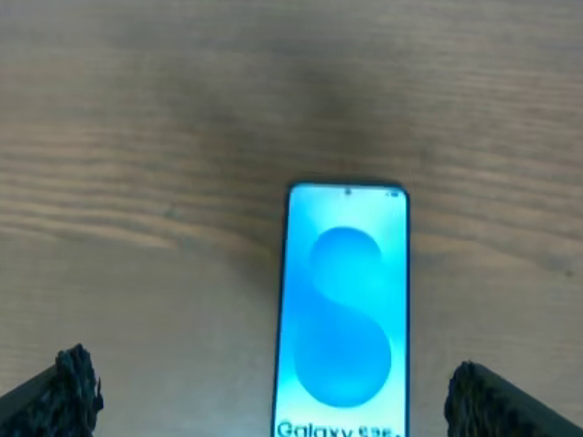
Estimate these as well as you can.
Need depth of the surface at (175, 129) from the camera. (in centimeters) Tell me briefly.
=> The camera sees the surface at (175, 129) at a depth of 32.0 centimeters.
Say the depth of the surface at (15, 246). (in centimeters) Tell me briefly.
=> Relative to the camera, the surface at (15, 246) sits at a depth of 29.9 centimeters.
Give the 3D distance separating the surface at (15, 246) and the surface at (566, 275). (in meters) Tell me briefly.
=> Straight-line distance, the surface at (15, 246) to the surface at (566, 275): 0.347 meters.
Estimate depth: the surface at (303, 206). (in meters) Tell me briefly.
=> The distance from the camera to the surface at (303, 206) is 0.295 meters.
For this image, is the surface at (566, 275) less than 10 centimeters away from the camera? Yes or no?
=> No
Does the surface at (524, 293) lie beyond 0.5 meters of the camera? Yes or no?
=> No
